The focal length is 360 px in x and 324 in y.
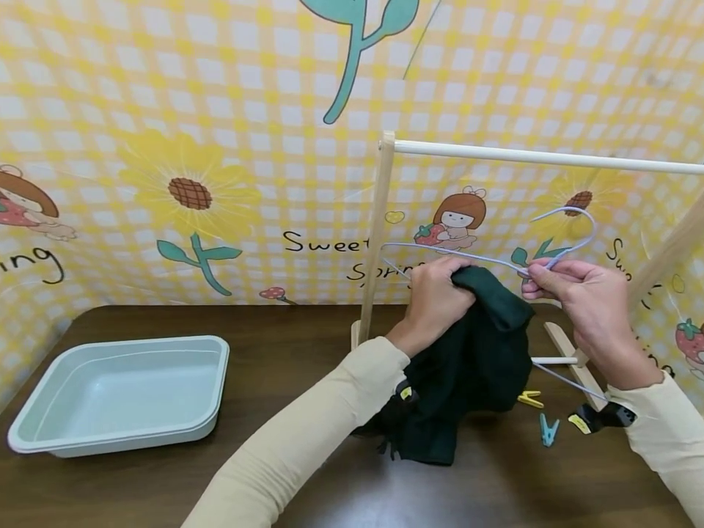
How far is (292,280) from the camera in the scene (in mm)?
681

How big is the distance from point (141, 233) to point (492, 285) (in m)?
0.525

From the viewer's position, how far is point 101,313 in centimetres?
77.4

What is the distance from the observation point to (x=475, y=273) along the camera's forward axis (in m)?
0.426

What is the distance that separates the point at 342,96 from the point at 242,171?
17.2 cm

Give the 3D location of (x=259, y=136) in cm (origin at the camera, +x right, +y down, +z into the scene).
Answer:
(-11.0, -17.1, 45.3)

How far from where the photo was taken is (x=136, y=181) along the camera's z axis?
1.758 ft

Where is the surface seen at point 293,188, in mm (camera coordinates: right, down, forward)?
(-79, -116, 515)

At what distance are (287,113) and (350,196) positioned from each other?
14.7cm

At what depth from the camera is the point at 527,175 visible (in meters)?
0.534

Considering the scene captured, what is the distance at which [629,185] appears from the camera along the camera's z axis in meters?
0.572

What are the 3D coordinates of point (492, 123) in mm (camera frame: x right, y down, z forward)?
(195, -217, 475)

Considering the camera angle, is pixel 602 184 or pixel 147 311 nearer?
pixel 602 184

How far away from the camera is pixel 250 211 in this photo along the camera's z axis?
551 mm

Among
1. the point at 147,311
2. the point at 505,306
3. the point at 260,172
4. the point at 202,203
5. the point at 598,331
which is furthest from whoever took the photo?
the point at 147,311

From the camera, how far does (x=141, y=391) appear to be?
56.4cm

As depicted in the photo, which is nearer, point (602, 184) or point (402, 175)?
point (402, 175)

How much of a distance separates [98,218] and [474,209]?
57.2cm

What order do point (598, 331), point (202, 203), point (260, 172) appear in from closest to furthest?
point (598, 331)
point (260, 172)
point (202, 203)

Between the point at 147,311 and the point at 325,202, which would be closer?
the point at 325,202

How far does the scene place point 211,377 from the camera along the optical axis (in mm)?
546

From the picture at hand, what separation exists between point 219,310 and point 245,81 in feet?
1.710

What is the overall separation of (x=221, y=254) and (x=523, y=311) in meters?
0.483
